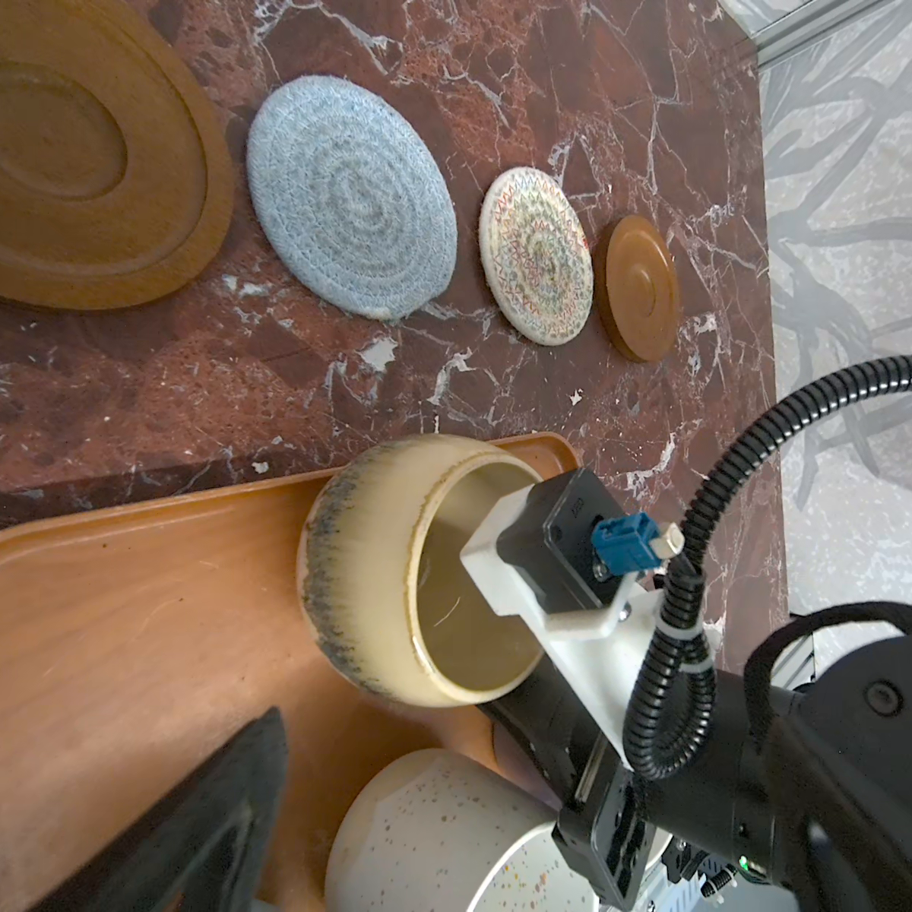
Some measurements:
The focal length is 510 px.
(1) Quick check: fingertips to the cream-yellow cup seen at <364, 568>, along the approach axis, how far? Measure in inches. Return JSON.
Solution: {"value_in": 2.9}
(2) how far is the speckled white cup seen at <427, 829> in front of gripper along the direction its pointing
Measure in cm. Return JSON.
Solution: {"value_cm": 5.9}
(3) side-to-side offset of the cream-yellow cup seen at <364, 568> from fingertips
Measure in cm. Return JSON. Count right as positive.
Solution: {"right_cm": -5.1}
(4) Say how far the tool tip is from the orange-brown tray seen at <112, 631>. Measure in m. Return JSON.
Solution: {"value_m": 0.171}
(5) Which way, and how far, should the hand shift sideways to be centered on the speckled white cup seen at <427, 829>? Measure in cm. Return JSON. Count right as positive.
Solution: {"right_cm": -3.7}
